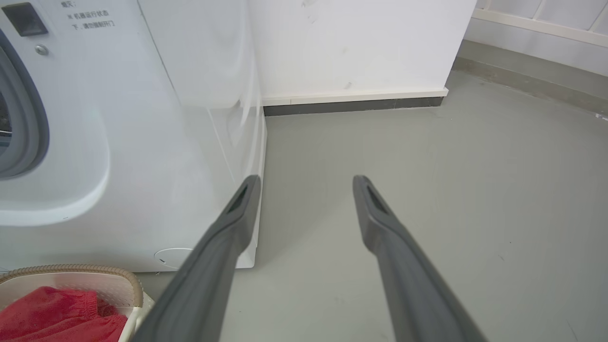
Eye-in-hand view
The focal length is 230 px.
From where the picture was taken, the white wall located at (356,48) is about 74.0cm away.
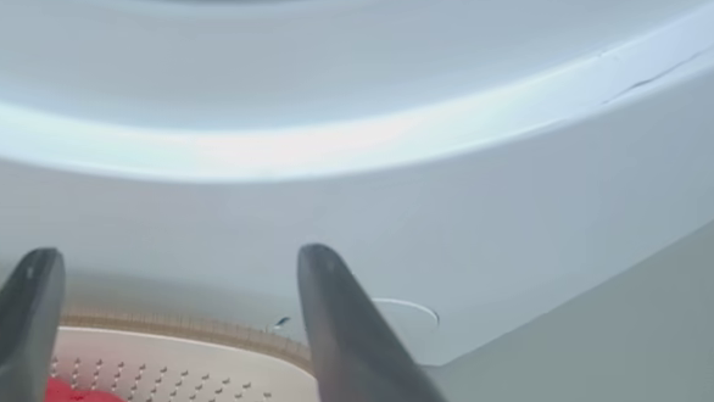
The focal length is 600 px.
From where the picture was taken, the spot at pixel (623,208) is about 32.1cm away.
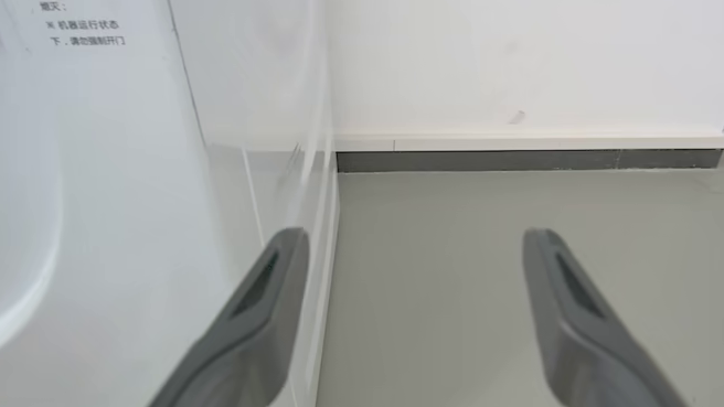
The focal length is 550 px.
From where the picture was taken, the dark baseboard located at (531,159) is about 94.6cm away.
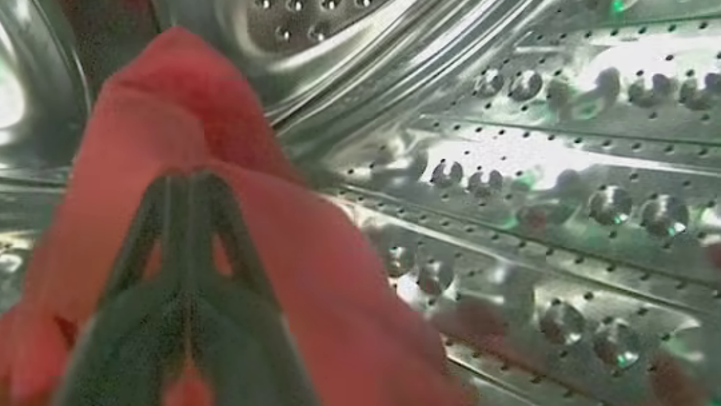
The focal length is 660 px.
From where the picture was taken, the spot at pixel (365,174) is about 34.4cm away.
